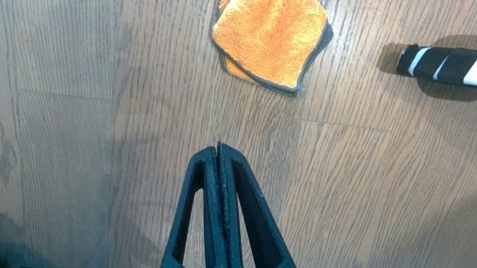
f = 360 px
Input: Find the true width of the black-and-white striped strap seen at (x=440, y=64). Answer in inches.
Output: Approx. 1.4 inches.
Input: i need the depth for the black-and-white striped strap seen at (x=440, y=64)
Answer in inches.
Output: Approx. 14.3 inches.
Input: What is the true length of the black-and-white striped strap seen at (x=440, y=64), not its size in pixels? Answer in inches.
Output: Approx. 3.0 inches.
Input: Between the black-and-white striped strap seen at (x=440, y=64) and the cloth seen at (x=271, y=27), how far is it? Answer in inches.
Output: Approx. 7.0 inches.
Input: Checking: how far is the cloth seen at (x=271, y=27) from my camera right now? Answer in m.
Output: Approx. 0.391 meters.
